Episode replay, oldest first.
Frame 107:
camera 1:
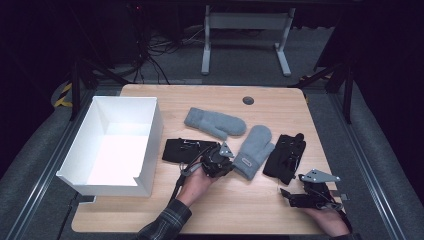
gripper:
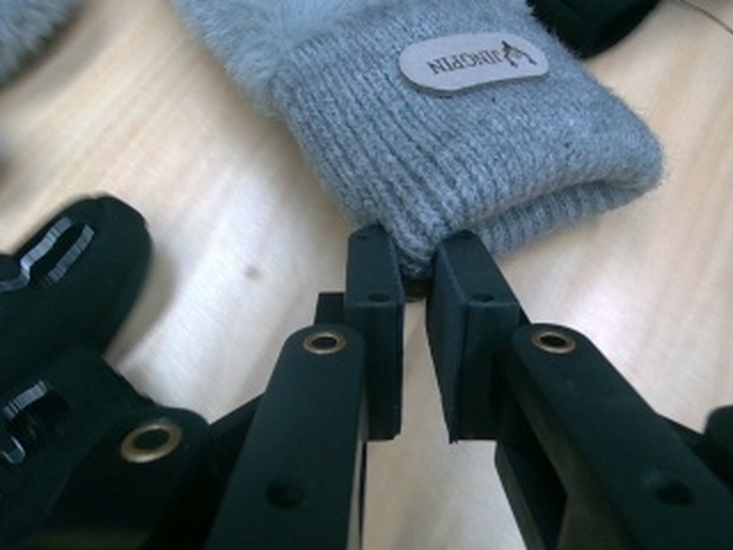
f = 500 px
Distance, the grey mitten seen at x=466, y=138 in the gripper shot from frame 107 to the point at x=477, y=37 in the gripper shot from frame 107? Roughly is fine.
That's roughly 32 mm.

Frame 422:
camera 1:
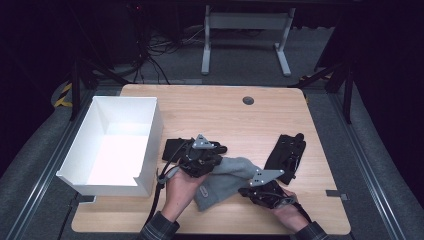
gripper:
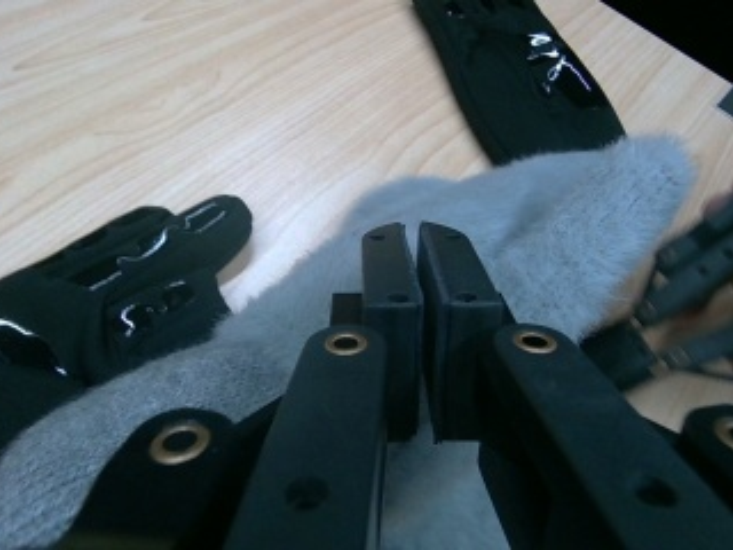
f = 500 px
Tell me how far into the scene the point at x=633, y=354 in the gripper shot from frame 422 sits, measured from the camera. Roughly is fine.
Around 188 mm.

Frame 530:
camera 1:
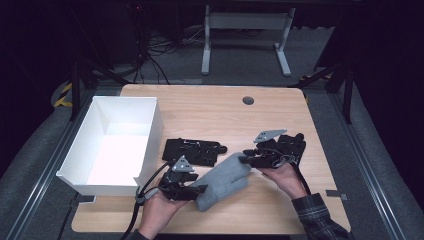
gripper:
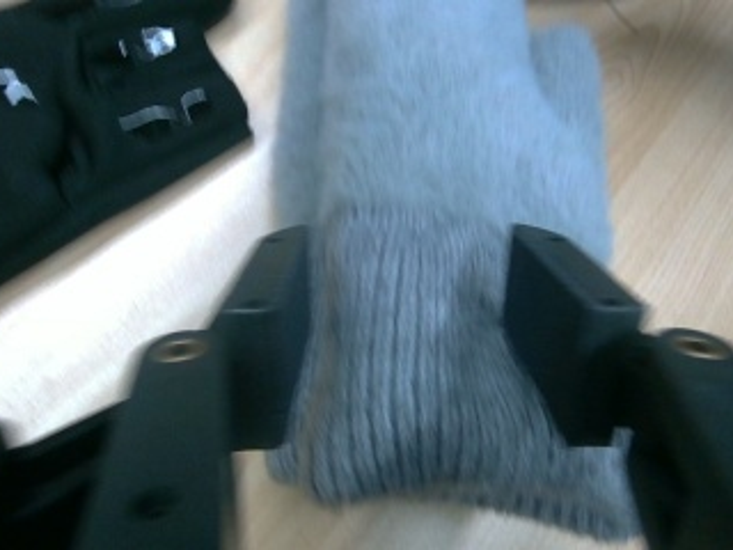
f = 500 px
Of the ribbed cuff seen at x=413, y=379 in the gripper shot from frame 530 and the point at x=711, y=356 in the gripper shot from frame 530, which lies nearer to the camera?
The point at x=711, y=356 in the gripper shot from frame 530, it seems.

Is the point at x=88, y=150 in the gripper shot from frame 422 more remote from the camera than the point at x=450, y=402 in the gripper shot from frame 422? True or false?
true

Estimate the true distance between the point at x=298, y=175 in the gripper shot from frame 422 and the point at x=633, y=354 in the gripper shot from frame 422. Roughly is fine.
Roughly 174 mm in a straight line.

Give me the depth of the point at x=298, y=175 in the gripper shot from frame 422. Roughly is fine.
The depth is 257 mm.

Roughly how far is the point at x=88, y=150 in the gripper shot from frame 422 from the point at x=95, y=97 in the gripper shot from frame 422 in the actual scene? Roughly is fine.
Roughly 37 mm in a straight line.

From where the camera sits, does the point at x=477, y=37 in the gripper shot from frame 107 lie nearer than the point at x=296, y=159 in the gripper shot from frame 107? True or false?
true

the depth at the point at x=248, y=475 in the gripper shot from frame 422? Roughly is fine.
63 mm.

